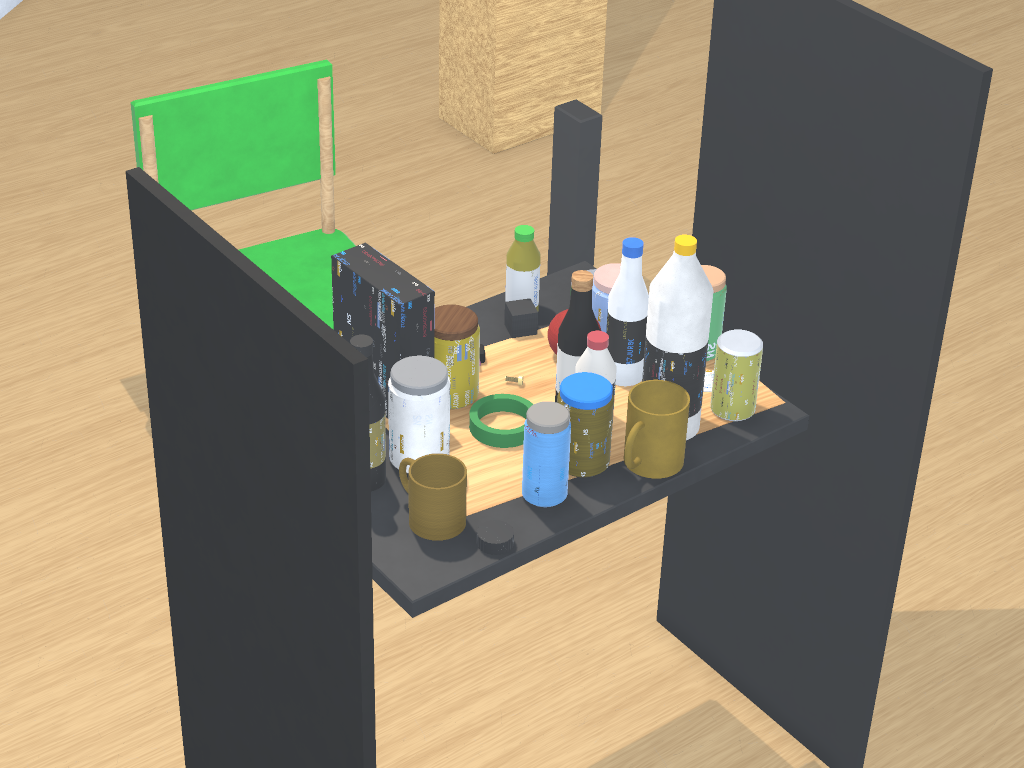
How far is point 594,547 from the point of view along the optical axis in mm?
4036

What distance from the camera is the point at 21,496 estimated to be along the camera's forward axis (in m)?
4.122

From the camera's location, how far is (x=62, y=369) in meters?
4.505

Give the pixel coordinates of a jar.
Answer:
(418, 409)

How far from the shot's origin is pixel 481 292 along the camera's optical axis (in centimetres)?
482.1

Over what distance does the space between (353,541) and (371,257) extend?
1.797 ft

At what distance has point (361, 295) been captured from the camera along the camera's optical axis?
2747mm

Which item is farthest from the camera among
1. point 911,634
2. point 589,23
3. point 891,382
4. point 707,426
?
point 589,23

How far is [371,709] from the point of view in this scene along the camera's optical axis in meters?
2.536

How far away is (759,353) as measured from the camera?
277.5cm

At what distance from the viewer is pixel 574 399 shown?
8.668 feet

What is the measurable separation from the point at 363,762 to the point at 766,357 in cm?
109.4

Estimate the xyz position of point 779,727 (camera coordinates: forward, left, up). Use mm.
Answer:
(3627, -498, -640)

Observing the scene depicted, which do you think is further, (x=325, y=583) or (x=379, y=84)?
(x=379, y=84)

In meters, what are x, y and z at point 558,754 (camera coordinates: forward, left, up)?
(3.556, -0.085, -0.677)

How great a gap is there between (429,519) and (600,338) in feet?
1.168

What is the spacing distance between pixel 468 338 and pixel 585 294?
186mm

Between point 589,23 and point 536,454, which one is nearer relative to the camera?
point 536,454
